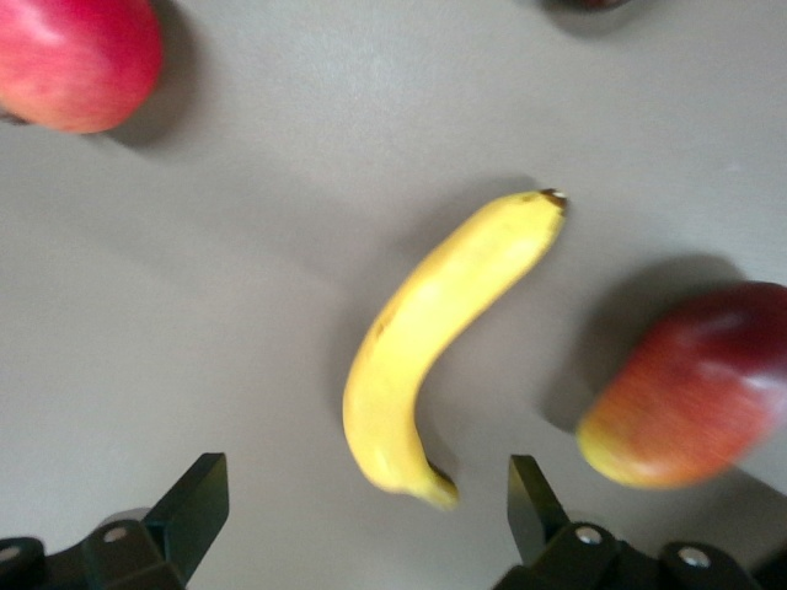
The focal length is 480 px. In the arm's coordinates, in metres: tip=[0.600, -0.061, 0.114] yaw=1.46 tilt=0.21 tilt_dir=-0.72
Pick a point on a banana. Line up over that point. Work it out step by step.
Banana: pixel (507, 236)
Going straight down, the gripper lands at: (395, 384)
Offset right in the picture ≈ 0.052 m
Offset up in the picture ≈ 0.074 m
Picture right, in the arm's axes = (cos(yaw), sin(yaw)) = (cos(1.46), sin(1.46)) = (0.111, 0.994)
Picture up, in the arm's axes = (-sin(yaw), cos(yaw)) = (-0.994, 0.111)
Move = offset right · picture right + offset up · picture up = 0.052 · (0.111, 0.994) + 0.074 · (-0.994, 0.111) = (-0.068, 0.060) m
Goal = tip + move = (0.600, -0.061) + (-0.068, 0.060) = (0.532, -0.001) m
Distance to move = √((-0.068)² + 0.060²) = 0.091 m
Lined up before moving (within 0.02 m)? 0.091 ≥ 0.02, so no
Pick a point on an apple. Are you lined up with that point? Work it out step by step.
Apple: pixel (697, 393)
Going straight down, the gripper lands at: (395, 384)
Offset right in the picture ≈ 0.133 m
Offset up in the picture ≈ 0.010 m
Picture right, in the arm's axes = (cos(yaw), sin(yaw)) = (cos(1.46), sin(1.46)) = (0.111, 0.994)
Picture up, in the arm's axes = (-sin(yaw), cos(yaw)) = (-0.994, 0.111)
Move = offset right · picture right + offset up · picture up = 0.133 · (0.111, 0.994) + 0.010 · (-0.994, 0.111) = (0.005, 0.133) m
Goal = tip + move = (0.600, -0.061) + (0.005, 0.133) = (0.605, 0.072) m
Distance to move = √(0.005² + 0.133²) = 0.133 m
Lined up (within 0.02 m)? 0.133 ≥ 0.02, so no
